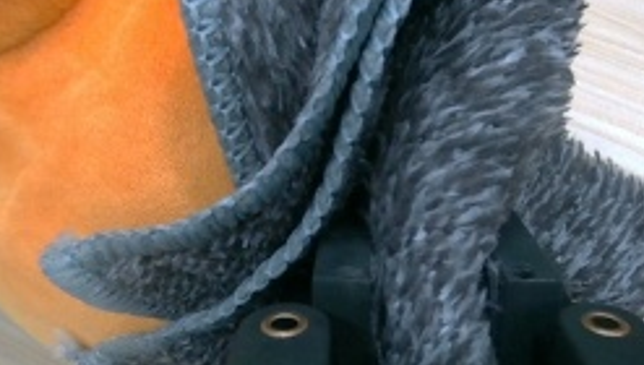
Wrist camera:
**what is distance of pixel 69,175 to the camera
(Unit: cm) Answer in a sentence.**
Looking through the camera, pixel 69,175 is about 10.9 cm away.

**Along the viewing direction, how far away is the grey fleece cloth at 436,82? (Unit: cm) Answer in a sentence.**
From where the picture was taken, the grey fleece cloth at 436,82 is about 7.9 cm away.

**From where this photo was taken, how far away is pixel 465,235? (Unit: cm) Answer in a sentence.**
From the viewpoint of this photo, pixel 465,235 is 7.5 cm away.

